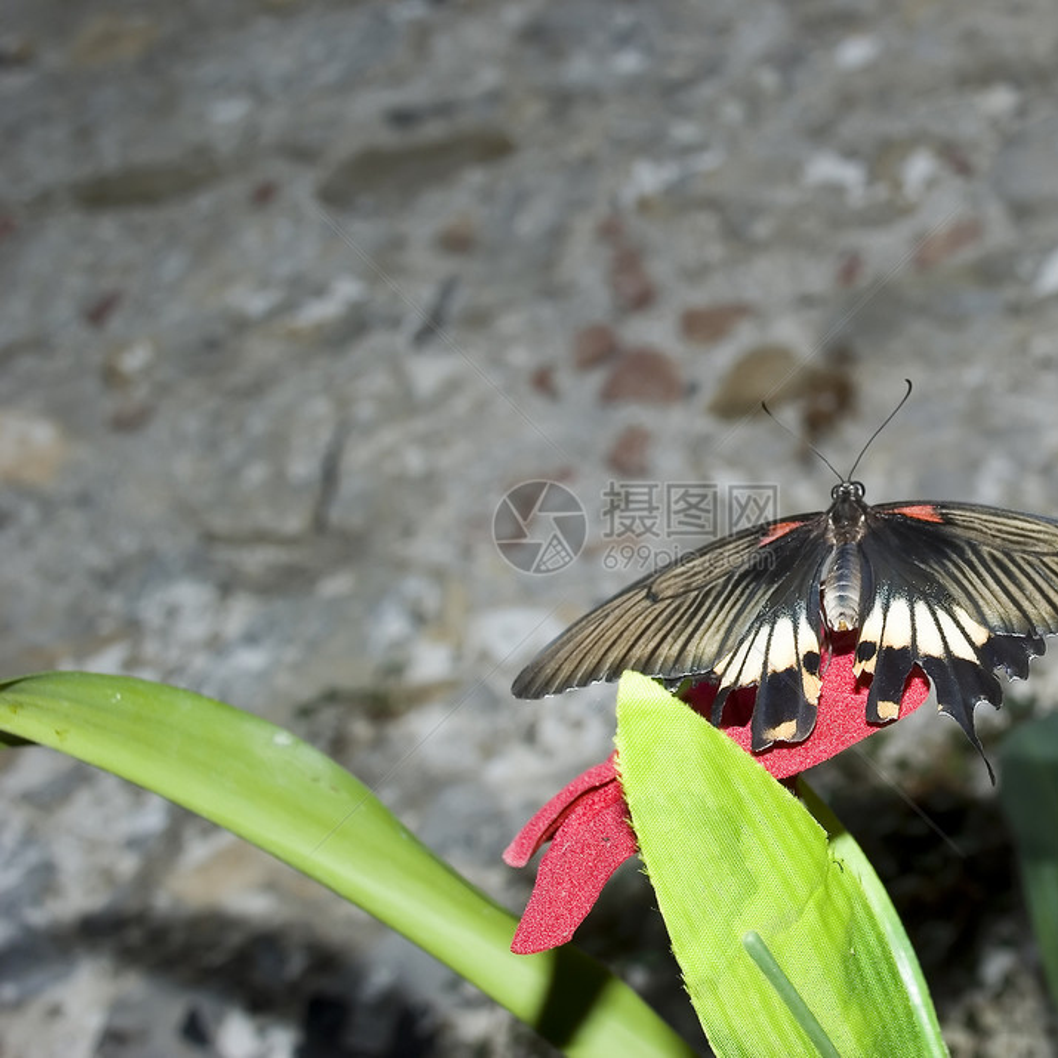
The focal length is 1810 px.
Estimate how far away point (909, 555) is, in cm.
34.7
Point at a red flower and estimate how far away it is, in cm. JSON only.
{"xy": [610, 826], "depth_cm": 28.2}
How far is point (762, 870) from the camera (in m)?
0.25
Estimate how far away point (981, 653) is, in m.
0.32
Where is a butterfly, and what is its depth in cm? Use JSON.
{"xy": [885, 600], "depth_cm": 32.1}
